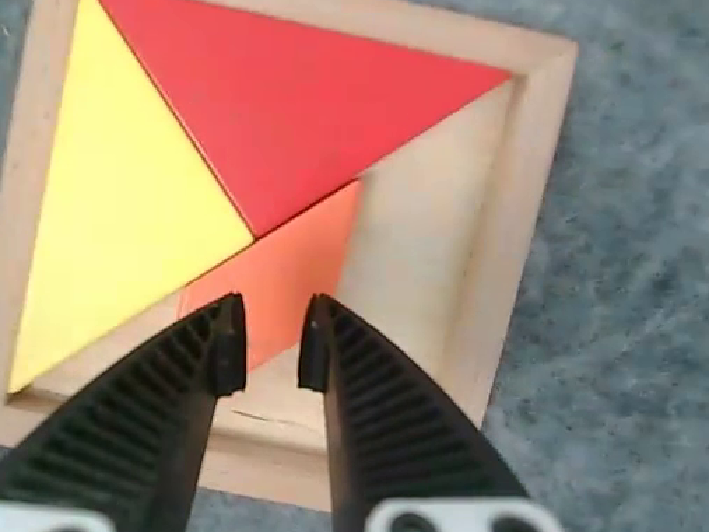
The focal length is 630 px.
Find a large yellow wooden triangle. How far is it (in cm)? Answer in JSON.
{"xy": [113, 221], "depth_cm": 15.0}
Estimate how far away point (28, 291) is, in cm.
14.9
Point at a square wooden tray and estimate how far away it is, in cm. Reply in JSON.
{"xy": [532, 203], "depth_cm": 15.3}
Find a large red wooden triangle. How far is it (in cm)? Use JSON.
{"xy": [283, 102], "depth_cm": 14.7}
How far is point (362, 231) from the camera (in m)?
0.15
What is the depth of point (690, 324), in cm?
15.8
